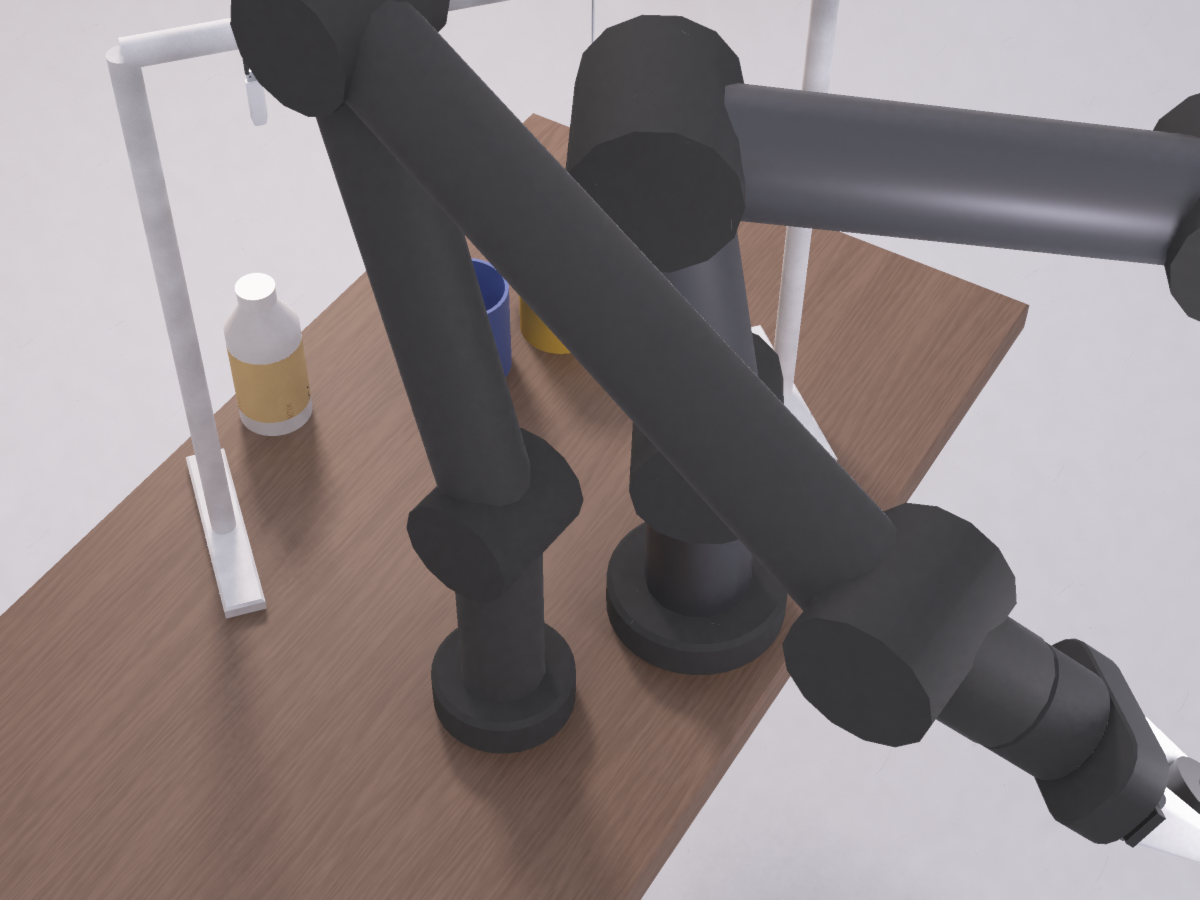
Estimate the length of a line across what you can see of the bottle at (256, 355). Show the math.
True size ≈ 5.8 cm
Edge pixels: (229, 361), (303, 347)
Size in the image = sqrt((303 - 229)^2 + (361 - 347)^2) = 75 px
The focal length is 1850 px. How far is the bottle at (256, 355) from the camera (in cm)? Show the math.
Depth = focal length * true size / size in the image = 1850 * 5.8 / 75 = 143.1 cm
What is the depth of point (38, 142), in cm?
285.0
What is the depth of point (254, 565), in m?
1.362
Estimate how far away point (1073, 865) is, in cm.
200.5
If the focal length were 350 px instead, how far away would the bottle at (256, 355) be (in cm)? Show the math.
Depth = focal length * true size / size in the image = 350 * 5.8 / 75 = 27.1 cm
